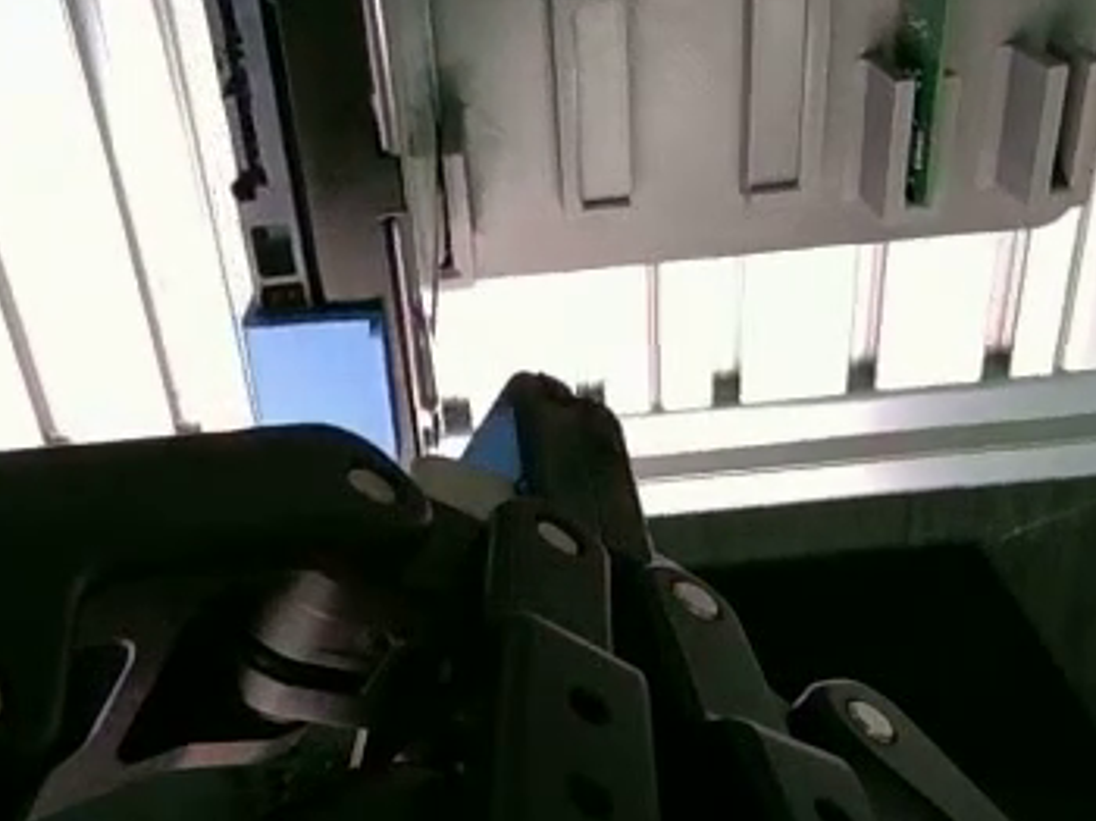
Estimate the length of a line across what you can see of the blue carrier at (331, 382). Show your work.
Actual span ≈ 2.1 cm
Endpoints: (253, 391), (393, 376)
Apparent span = √((393 - 253)² + (391 - 376)²) = 141 px
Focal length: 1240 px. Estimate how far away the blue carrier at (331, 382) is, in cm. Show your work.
Distance from the camera = focal length × actual span / apparent span = 1240 × 2.1 / 141 = 18.5 cm
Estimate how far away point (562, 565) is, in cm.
11.7
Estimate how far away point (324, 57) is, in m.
0.163
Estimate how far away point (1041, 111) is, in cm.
29.0
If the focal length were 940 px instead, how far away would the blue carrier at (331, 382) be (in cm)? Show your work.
Distance from the camera = focal length × actual span / apparent span = 940 × 2.1 / 141 = 14.0 cm
